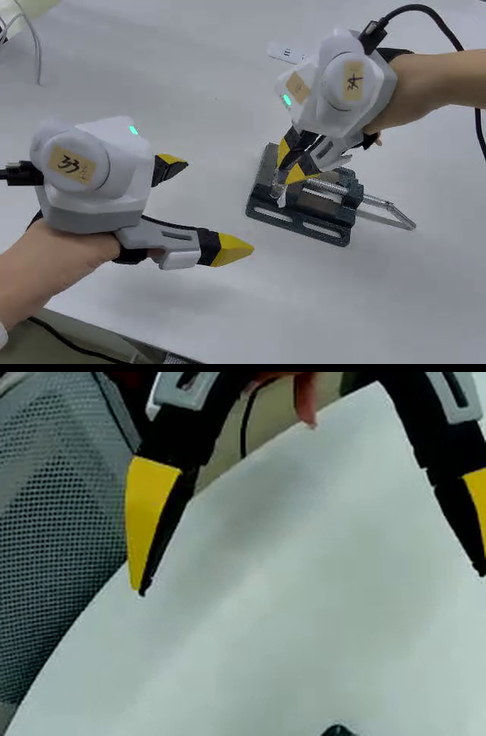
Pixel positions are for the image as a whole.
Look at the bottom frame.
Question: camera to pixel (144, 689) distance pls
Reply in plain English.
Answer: Depth: 20.6 centimeters.

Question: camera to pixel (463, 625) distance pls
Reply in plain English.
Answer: Depth: 18.3 centimeters.

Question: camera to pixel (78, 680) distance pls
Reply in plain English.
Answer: Depth: 22.1 centimeters.

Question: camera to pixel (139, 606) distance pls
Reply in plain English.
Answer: Depth: 23.7 centimeters.

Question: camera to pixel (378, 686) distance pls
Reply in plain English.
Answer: Depth: 17.6 centimeters.

